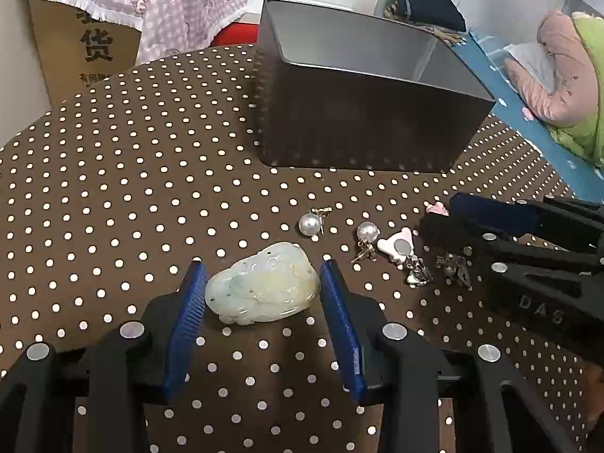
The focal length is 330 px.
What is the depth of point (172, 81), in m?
0.233
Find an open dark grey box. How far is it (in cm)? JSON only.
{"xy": [371, 118], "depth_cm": 16.8}
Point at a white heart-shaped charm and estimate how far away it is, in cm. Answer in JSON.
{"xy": [396, 246], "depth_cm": 16.0}
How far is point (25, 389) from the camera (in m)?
0.048
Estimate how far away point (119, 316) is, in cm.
12.3
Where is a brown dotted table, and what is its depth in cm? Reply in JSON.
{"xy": [106, 203], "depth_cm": 15.8}
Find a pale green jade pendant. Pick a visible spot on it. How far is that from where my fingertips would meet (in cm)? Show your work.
Where the fingertips would meet: pixel (265, 272), depth: about 13.1 cm
Pale green jade pendant: pixel (265, 290), depth: about 11.7 cm
Ahead = object depth - fingertip depth = 11.7 - 13.1 = -1.4 cm
Right of the fingertips: about 0.0 cm
Down from the fingertips: about 0.3 cm
Total distance = sqrt(ahead^2 + right^2 + down^2) = sqrt((-1.4)^2 + 0.0^2 + 0.3^2) = 1.4 cm
